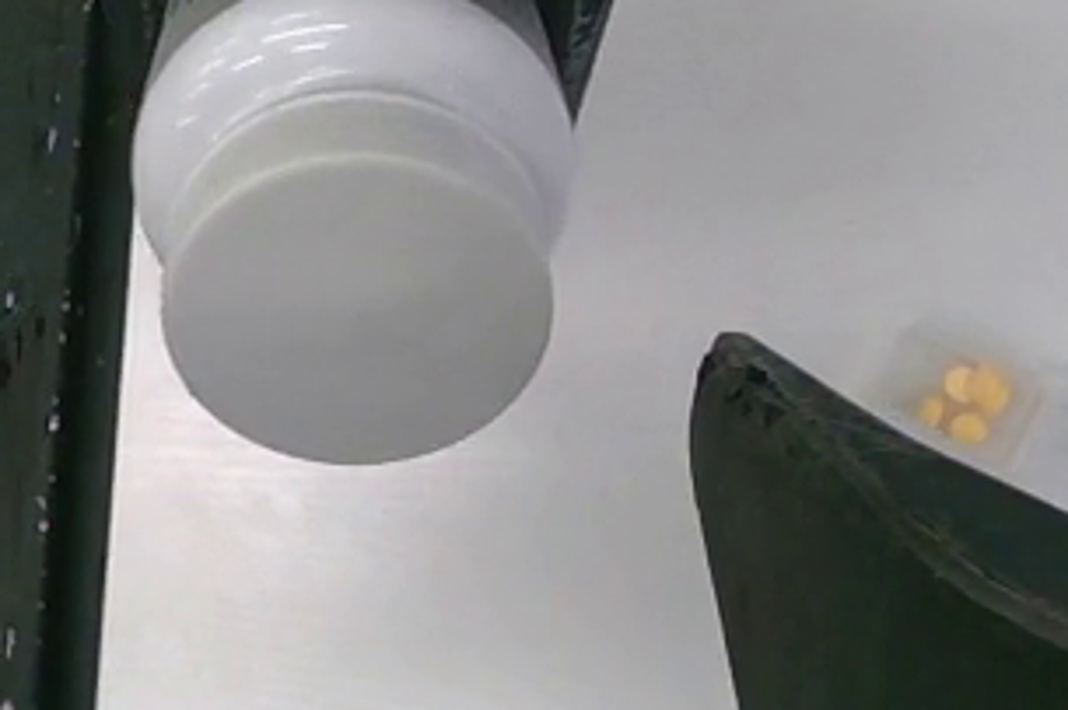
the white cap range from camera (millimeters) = 131
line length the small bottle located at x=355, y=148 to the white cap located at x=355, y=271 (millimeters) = 13
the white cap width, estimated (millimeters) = 37
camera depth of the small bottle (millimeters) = 126
